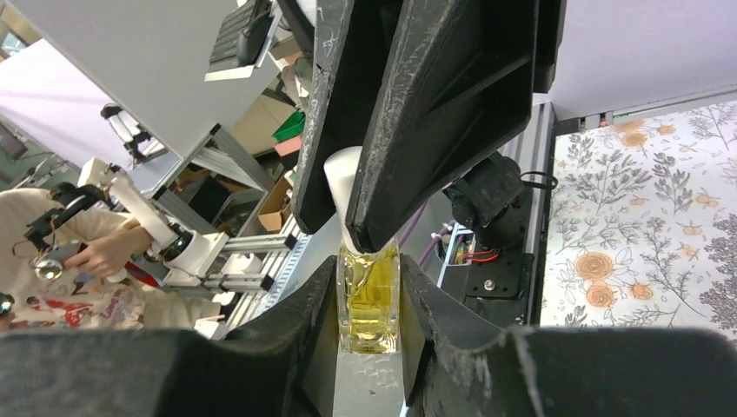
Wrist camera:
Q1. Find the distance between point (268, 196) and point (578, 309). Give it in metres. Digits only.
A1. 2.17

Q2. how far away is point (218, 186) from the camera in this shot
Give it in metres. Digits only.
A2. 2.78

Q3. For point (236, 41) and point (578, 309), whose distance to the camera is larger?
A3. point (236, 41)

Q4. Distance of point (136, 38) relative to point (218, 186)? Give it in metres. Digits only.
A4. 1.19

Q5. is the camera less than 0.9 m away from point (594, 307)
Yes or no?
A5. yes

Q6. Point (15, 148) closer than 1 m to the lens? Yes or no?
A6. no

